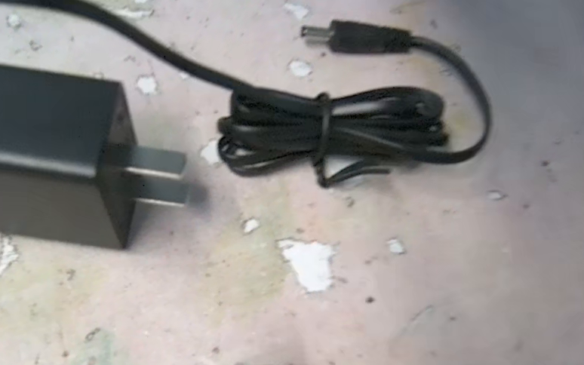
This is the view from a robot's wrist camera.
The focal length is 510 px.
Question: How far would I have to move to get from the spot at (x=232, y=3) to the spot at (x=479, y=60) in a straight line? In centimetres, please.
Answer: Looks like 8.4cm.

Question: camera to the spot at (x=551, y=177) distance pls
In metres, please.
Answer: Somewhere near 0.163m.

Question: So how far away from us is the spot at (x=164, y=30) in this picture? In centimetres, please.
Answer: It's 17.3cm away.

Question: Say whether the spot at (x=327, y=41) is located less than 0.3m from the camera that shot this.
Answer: yes

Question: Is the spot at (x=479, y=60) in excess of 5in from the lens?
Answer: yes

